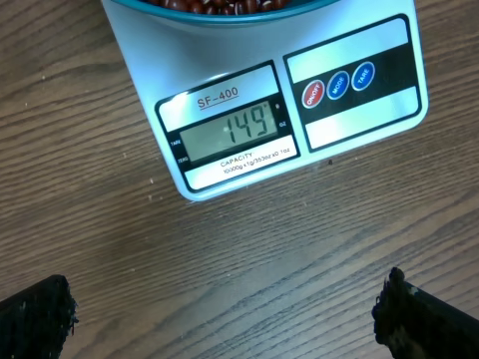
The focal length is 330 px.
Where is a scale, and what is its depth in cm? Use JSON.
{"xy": [268, 95], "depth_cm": 17.7}
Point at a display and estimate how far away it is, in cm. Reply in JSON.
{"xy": [238, 129], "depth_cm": 18.1}
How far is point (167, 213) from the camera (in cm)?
20.8
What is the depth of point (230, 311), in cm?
22.2
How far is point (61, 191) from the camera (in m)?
0.204
